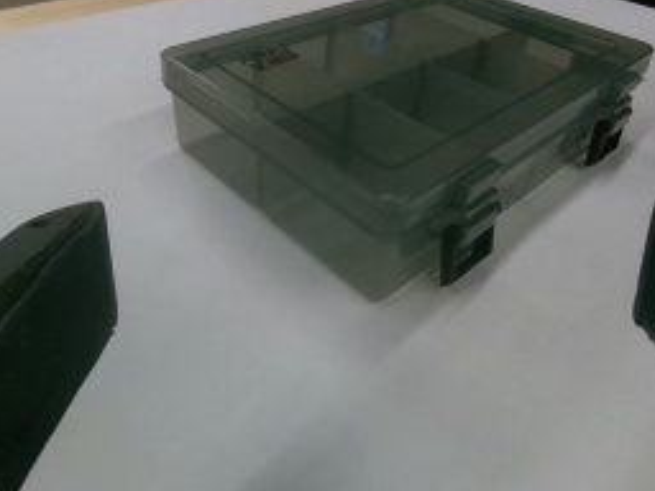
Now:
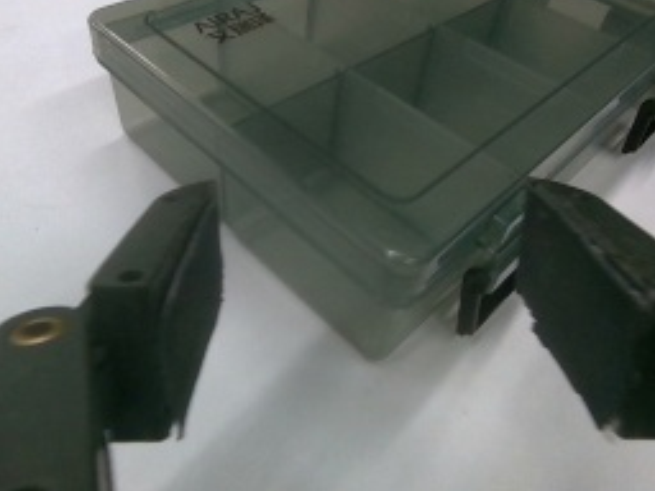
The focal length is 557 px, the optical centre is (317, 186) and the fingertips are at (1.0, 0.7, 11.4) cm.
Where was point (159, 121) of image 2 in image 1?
[210, 130]
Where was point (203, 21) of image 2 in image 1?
[245, 56]
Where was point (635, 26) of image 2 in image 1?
[583, 63]
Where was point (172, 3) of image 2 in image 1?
[222, 45]
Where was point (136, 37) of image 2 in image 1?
[197, 67]
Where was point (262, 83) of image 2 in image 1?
[292, 96]
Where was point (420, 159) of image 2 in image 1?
[408, 143]
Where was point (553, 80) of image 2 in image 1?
[511, 97]
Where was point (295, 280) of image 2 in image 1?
[315, 246]
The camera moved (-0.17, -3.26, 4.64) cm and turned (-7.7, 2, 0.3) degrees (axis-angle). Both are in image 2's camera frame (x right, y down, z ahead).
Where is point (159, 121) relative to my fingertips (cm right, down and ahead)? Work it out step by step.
In image 1: (210, 130)
Lens distortion: small
With the camera's turn undone = (210, 130) rotated by (7.7, -2, -0.3) degrees = (186, 53)
Parallax in y = 53 - 121 = -68 px
Pixels from centre = 53 - 186 = -133 px
Depth = (focal length · move down - pixels from centre · move ahead) / parallax = (557 · (-3.26) - (-133) · 4.64) / (-68) = (-1815.82 - (-617.12)) / (-68) = -1198.7 / (-68) = 17.6 cm
Right of the camera = (x - centre x) · depth / focal length = (159 - 317) · 17.6 / 557 = -5.0 cm
Down from the camera = (y - centre y) · depth / focal length = (121 - 186) · 17.6 / 557 = -2.1 cm
Offset = (right, down, depth) - fingertips = (-5.0, -2.1, 17.6) - (1.0, 0.7, 11.4) = (-6.0, -2.8, 6.2) cm
Between the fingers? no
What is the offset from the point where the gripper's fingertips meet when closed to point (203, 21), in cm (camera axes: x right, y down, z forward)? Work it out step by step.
In image 1: (245, 56)
Lens distortion: small
With the camera's turn undone = (245, 56) rotated by (7.7, -2, -0.3) degrees = (221, -26)
Parallax in y = -26 - 21 = -47 px
Pixels from centre = -26 - 186 = -212 px
Depth = (focal length · move down - pixels from centre · move ahead) / parallax = (557 · (-3.26) - (-212) · 4.64) / (-47) = (-1815.82 - (-983.68)) / (-47) = -832.14 / (-47) = 17.7 cm
Right of the camera = (x - centre x) · depth / focal length = (203 - 317) · 17.7 / 557 = -3.6 cm
Down from the camera = (y - centre y) · depth / focal length = (21 - 186) · 17.7 / 557 = -5.2 cm
Offset = (right, down, depth) - fingertips = (-3.6, -5.2, 17.7) - (1.0, 0.7, 11.4) = (-4.6, -5.9, 6.3) cm
Between the fingers? no
